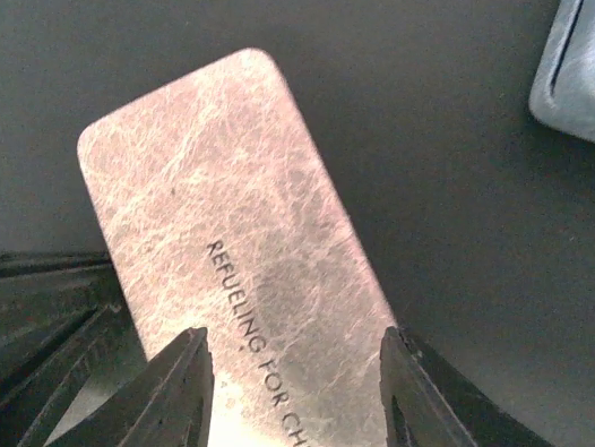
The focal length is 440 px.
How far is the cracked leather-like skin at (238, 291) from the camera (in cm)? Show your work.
Physical size ~ 6.3 cm
Edge pixels: (141, 336), (355, 239)
Apparent size = sqrt((355 - 141)**2 + (336 - 239)**2) = 235 px
Depth = focal length * physical size / apparent size = 440 * 6.3 / 235 = 11.8 cm
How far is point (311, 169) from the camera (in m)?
0.12
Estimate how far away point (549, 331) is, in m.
0.14
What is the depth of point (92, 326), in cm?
13.3
